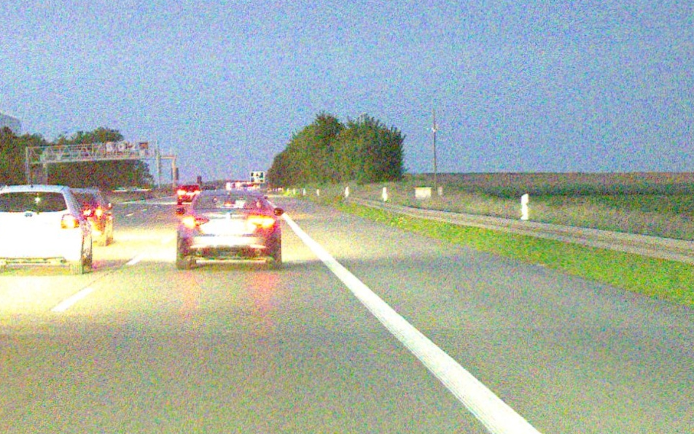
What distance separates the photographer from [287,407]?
16959mm

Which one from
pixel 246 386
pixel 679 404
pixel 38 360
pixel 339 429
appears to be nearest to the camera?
pixel 339 429

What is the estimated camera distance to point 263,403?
17.2 metres

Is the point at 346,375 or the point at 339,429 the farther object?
the point at 346,375

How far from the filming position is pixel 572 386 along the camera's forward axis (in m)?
18.8

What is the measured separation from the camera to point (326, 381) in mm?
19169

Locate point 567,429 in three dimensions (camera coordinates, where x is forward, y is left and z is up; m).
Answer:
(15.36, -1.35, -1.30)

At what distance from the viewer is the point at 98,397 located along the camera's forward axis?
693 inches

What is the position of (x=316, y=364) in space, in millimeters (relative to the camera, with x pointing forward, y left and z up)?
(20893, 251, -1225)

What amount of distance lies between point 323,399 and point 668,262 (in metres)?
20.1

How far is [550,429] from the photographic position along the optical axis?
15.4 meters

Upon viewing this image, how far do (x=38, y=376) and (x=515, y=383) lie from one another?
3.64m

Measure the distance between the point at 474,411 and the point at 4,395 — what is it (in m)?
3.36

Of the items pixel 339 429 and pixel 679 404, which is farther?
pixel 679 404

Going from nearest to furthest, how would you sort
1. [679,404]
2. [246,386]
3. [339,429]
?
1. [339,429]
2. [679,404]
3. [246,386]

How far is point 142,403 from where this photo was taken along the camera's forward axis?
56.2ft

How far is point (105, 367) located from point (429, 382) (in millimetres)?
2802

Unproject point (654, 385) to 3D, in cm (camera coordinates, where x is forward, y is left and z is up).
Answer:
(1888, -231, -126)

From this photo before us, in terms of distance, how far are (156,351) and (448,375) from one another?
3.69 m

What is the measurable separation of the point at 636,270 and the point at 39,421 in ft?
79.0

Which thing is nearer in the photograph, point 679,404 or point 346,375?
point 679,404

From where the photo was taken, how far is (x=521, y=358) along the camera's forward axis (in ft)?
71.3

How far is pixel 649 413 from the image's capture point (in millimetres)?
16626
